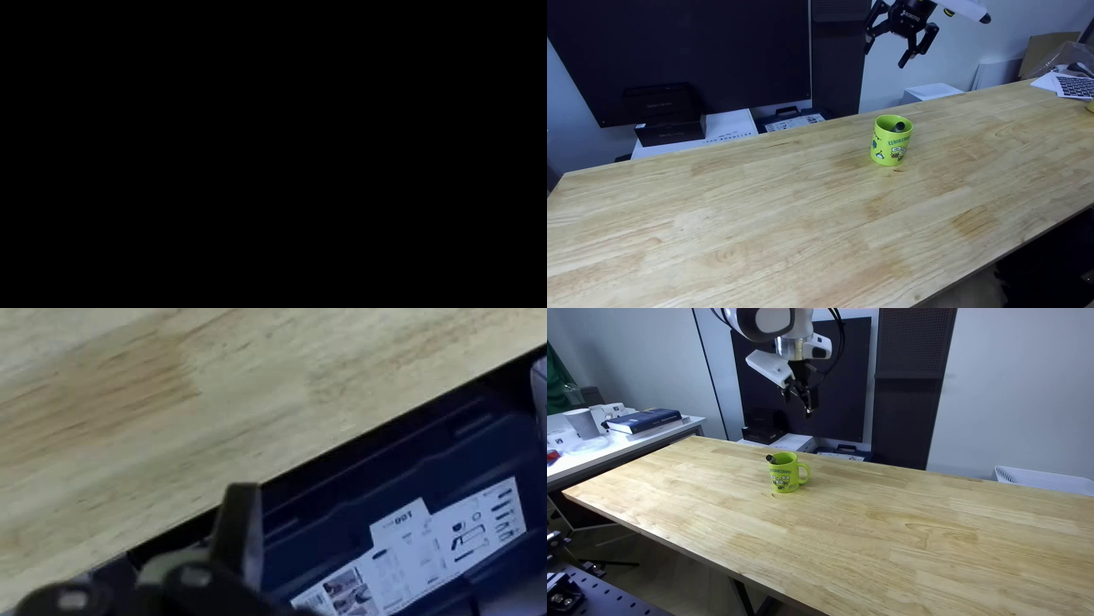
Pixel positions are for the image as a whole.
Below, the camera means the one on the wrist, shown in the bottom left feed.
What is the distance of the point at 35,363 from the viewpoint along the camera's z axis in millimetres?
330

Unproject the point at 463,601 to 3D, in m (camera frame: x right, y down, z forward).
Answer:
(0.238, 0.174, 0.865)

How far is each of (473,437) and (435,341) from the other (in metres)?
0.36

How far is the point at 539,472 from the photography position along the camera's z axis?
78.0 centimetres

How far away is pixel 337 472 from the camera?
0.74m

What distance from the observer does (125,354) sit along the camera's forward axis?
1.115 ft

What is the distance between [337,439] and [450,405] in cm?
39.4

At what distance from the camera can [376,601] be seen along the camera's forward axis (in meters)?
0.81

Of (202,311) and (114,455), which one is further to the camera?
(114,455)

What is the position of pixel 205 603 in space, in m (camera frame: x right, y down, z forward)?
(-0.011, 0.022, 0.111)

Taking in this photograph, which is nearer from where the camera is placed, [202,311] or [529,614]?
[202,311]

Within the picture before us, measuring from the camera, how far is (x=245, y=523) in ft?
0.45

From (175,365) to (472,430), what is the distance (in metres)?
0.46

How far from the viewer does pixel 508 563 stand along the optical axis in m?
0.85

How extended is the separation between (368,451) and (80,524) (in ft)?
1.39

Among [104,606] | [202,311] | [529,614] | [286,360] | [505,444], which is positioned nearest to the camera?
[104,606]

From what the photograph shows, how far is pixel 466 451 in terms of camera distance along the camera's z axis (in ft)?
2.40
